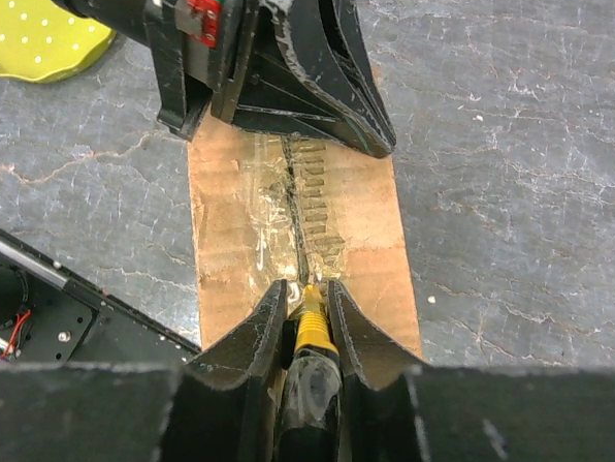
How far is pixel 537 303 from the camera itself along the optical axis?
0.39 m

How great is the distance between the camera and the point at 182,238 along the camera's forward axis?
1.421 feet

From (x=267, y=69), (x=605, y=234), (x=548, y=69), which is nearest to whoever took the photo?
(x=267, y=69)

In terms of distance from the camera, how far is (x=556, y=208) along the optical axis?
0.41 m

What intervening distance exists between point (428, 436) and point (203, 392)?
2.2cm

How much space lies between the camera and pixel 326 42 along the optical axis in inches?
5.46

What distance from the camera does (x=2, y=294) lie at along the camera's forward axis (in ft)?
1.28

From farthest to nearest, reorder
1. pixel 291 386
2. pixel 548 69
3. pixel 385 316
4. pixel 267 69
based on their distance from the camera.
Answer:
pixel 548 69
pixel 385 316
pixel 267 69
pixel 291 386

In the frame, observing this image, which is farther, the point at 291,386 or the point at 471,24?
the point at 471,24

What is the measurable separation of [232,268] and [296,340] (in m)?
0.09

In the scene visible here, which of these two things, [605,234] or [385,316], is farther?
[605,234]

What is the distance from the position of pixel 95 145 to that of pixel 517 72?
48.4 cm

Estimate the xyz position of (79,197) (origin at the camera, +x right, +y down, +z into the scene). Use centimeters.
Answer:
(-25.5, -3.7, 45.3)

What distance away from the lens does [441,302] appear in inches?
15.61

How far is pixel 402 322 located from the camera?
0.18m

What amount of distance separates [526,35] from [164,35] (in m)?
0.47

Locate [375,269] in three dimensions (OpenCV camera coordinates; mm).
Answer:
(32, 18, 192)

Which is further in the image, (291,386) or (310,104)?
(310,104)

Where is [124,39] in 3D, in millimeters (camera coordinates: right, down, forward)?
(-224, -233, 493)

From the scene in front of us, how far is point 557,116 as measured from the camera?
427mm

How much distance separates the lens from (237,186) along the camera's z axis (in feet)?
0.65

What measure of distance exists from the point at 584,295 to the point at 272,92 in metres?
0.38

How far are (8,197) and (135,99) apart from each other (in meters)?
0.18
